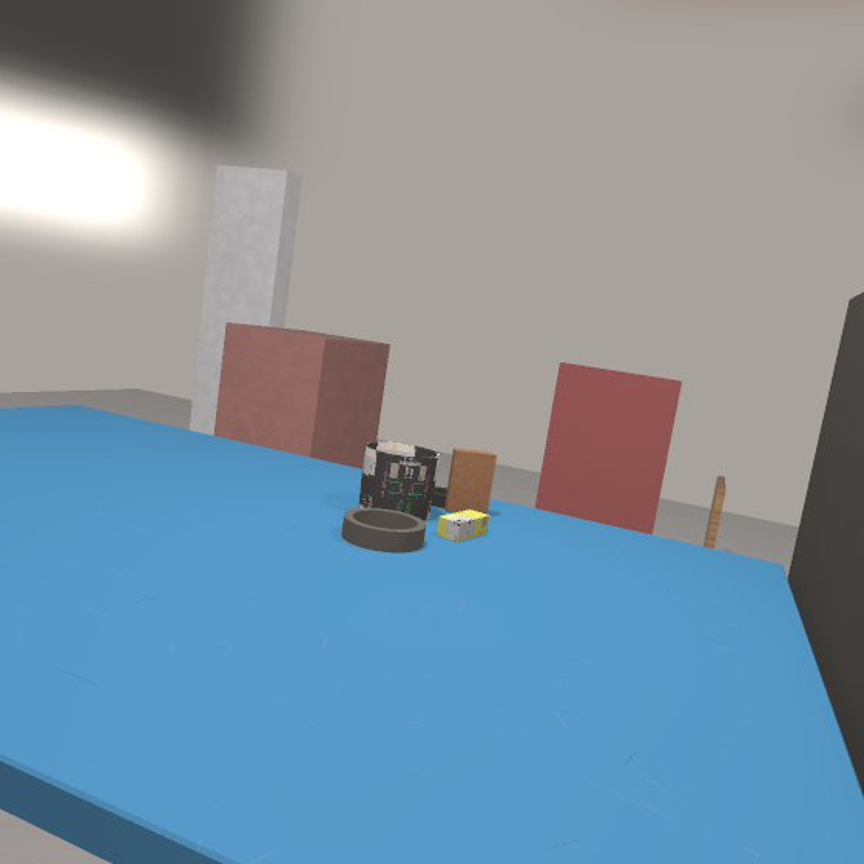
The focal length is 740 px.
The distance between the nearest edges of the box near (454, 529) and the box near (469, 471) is 0.070 meters.
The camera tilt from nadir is 82°.
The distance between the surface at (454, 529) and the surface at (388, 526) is 0.080 meters.
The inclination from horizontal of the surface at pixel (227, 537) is 0°.
